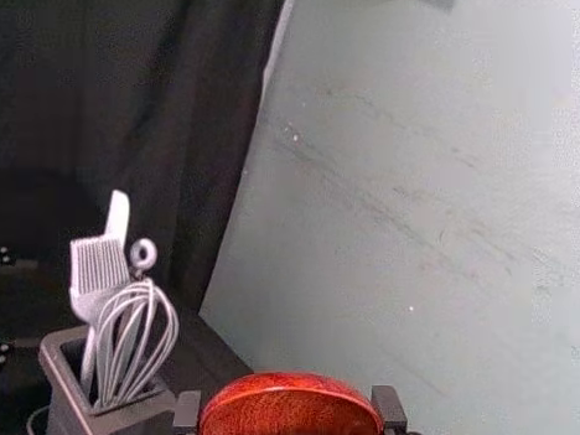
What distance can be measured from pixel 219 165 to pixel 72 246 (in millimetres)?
651

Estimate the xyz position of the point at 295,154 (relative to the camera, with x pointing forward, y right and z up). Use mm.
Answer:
(880, 9, 113)

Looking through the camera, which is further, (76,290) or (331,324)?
(331,324)

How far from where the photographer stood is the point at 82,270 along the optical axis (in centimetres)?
27.6

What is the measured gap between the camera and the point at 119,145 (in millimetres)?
860

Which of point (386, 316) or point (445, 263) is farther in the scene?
point (386, 316)

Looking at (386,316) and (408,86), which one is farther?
(386,316)

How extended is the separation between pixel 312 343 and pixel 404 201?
327 millimetres

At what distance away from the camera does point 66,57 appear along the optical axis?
0.732 metres

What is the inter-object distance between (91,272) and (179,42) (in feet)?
2.034

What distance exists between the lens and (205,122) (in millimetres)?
890

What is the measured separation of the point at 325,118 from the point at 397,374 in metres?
0.439

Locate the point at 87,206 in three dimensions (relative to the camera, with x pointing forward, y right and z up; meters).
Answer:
(0.787, -0.336, 0.019)

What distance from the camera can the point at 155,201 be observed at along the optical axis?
3.116 ft

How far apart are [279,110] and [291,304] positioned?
1.185 ft

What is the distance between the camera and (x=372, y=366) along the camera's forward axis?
0.831 meters

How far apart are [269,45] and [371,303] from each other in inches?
18.64

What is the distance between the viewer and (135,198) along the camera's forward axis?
0.932 metres

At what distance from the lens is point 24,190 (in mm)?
758

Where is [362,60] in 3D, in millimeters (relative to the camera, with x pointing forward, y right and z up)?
(774, 112, 245)

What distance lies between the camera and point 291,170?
2.923 feet

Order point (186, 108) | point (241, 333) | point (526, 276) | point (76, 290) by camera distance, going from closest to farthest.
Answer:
point (76, 290), point (526, 276), point (186, 108), point (241, 333)

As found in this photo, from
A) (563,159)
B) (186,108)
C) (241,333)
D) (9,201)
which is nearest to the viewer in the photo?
(563,159)
